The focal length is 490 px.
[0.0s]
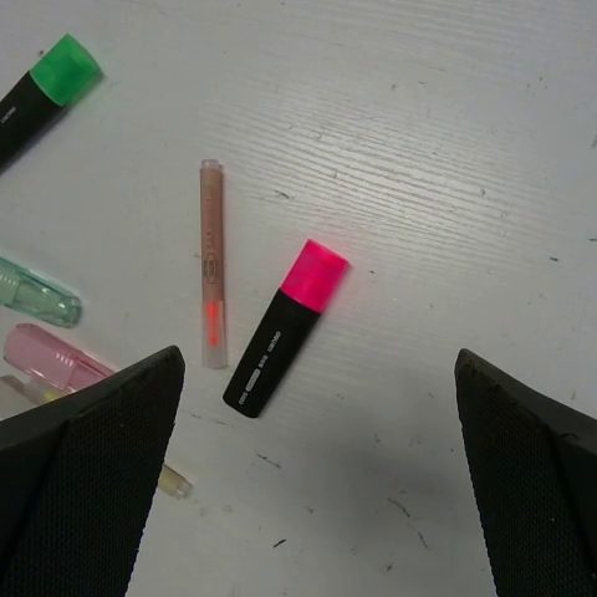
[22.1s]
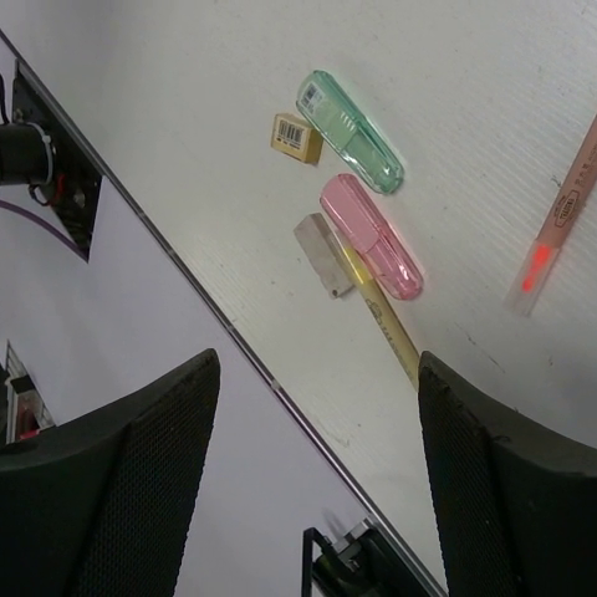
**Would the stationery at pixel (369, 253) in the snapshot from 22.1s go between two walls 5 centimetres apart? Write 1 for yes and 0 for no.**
1

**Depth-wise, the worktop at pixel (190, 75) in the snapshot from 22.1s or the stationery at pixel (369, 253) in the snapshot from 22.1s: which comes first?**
the stationery

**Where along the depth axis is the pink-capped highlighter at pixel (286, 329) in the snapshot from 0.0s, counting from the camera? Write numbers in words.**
twenty-seven centimetres

